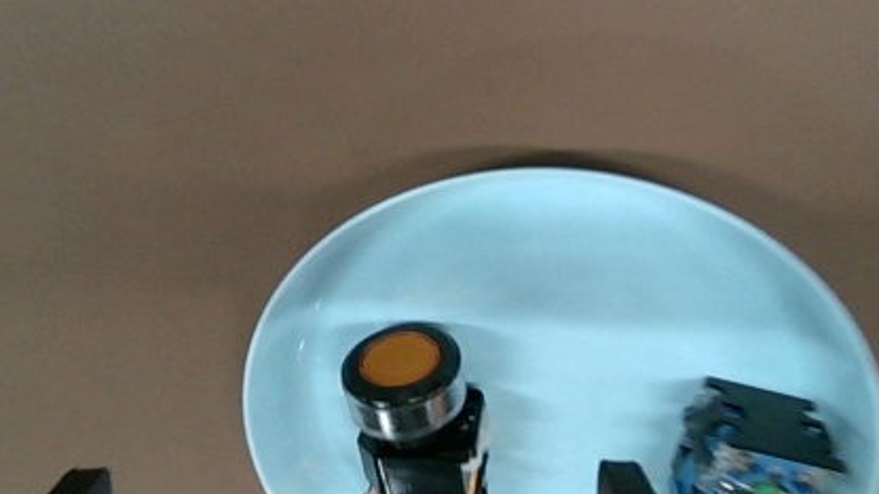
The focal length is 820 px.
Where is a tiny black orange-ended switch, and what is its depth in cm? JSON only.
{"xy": [417, 414], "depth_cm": 22.2}
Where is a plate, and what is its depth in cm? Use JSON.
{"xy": [590, 290], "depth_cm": 23.3}
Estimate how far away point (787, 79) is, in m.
0.201
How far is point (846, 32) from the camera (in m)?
0.194
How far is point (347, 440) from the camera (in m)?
0.270
